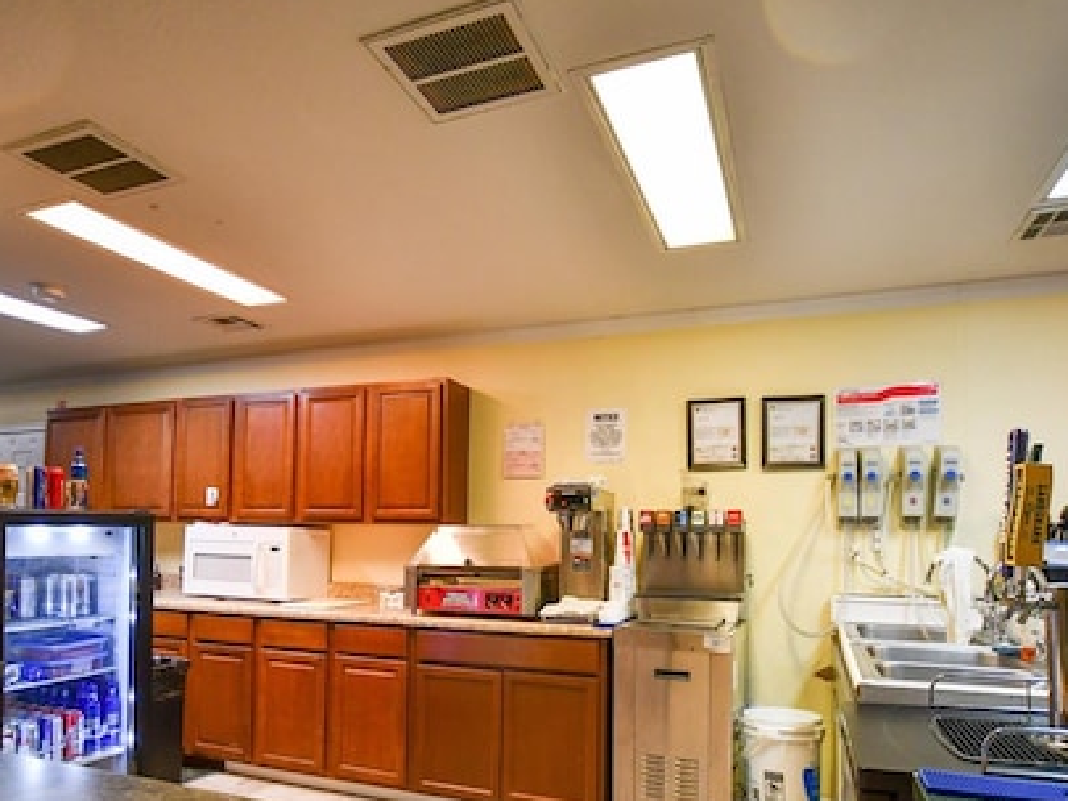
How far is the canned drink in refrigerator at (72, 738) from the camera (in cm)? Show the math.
Opposite edges: (73, 708), (74, 762)
Actual size ~ 20.0 cm
Size in pixels = sqrt((74 - 73)**2 + (762 - 708)**2) = 54 px
Focal length ~ 740 px
Depth = focal length * actual size / size in pixels = 740 * 20.0 / 54 = 274.1 cm
